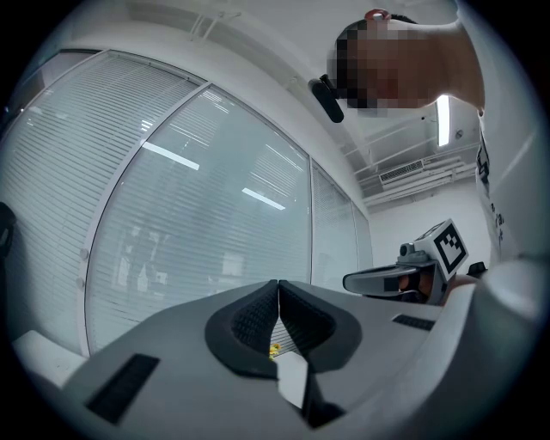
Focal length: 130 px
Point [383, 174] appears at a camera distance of 187.9 cm.
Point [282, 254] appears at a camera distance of 69.3 cm.
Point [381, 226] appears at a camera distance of 227.0 cm.
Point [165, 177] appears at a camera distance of 39.6 cm.
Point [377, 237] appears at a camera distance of 224.4 cm.
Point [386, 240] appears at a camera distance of 211.6 cm.
